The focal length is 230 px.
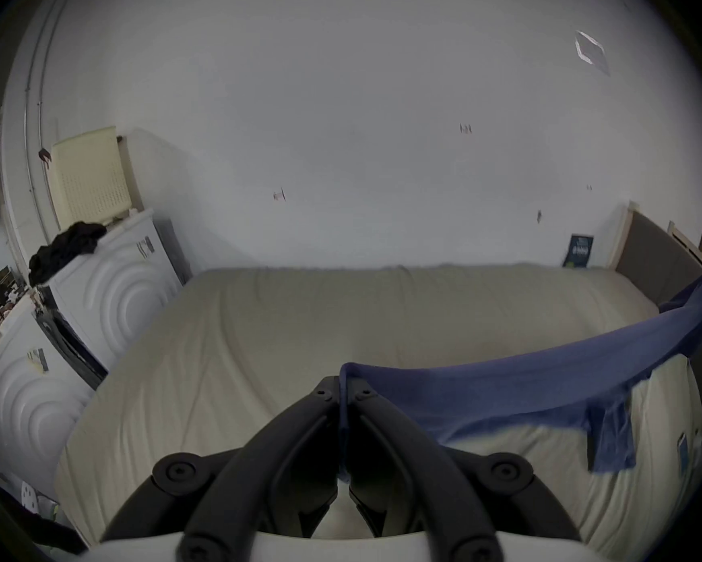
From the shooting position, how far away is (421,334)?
0.509m

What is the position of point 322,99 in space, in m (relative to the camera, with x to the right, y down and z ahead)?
(-0.080, -0.555, 0.552)

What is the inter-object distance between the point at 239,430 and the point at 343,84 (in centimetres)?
90.5

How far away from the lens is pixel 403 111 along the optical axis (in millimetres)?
550

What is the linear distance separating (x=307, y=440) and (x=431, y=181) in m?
0.757

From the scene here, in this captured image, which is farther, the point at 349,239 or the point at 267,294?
the point at 349,239

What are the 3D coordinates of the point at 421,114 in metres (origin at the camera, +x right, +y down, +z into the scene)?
(0.216, -0.495, 0.548)

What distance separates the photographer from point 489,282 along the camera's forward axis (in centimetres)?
64.9

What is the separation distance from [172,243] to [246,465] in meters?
1.288

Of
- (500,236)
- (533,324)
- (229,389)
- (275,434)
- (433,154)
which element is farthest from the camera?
(500,236)

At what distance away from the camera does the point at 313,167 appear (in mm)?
684

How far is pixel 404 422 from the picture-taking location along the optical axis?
69mm

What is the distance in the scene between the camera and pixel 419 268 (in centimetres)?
75.8

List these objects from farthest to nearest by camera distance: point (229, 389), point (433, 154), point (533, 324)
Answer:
point (433, 154) > point (533, 324) > point (229, 389)

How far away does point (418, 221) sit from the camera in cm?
74.6

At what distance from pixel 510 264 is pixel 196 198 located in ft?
4.276

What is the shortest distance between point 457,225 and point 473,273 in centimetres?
17.6

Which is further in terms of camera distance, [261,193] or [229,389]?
[261,193]

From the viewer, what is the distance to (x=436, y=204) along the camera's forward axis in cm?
70.2

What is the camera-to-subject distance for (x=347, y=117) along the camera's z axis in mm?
580

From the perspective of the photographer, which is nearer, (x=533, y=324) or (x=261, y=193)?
(x=533, y=324)

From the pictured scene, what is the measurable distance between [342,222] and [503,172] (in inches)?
23.32

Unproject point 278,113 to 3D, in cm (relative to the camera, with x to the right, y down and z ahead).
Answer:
(-22.7, -54.1, 58.4)
